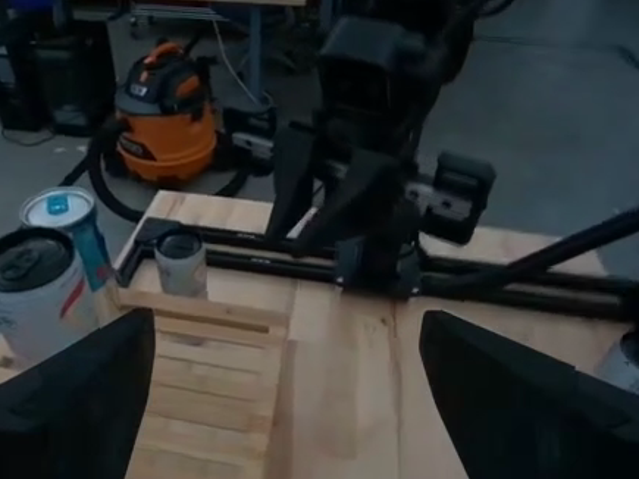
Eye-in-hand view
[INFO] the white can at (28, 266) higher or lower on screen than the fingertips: higher
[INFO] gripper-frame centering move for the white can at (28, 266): 13.4 centimeters left, 3.9 centimeters down
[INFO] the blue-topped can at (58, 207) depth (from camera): 34.4 centimeters
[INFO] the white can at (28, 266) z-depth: 25.8 centimeters
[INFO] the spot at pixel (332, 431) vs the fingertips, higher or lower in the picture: lower
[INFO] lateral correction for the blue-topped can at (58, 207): left
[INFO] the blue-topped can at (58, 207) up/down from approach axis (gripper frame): 3.0 centimeters down
